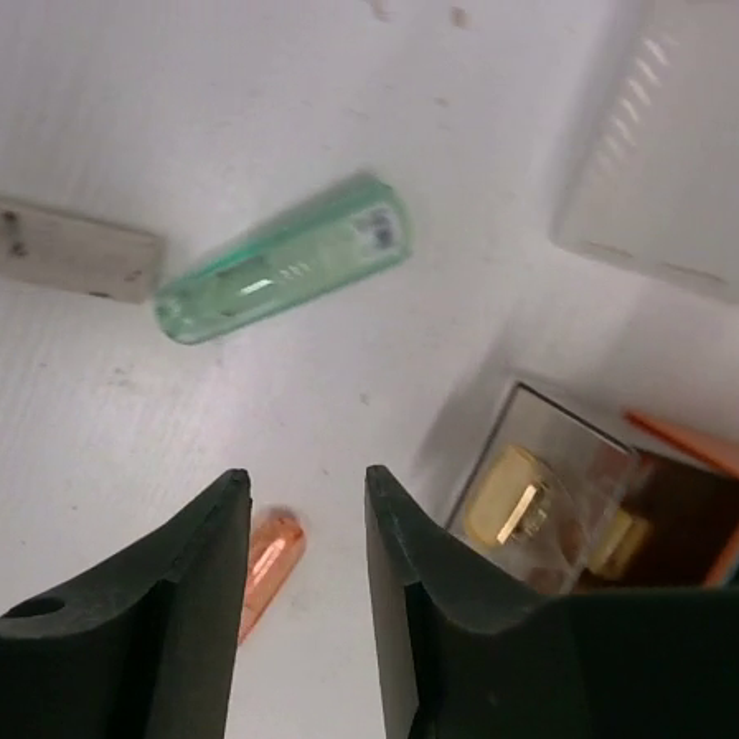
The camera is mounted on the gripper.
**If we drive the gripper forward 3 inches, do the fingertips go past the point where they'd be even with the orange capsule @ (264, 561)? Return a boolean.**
True

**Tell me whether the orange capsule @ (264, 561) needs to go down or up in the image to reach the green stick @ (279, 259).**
Up

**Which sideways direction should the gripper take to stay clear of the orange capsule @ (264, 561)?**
Right

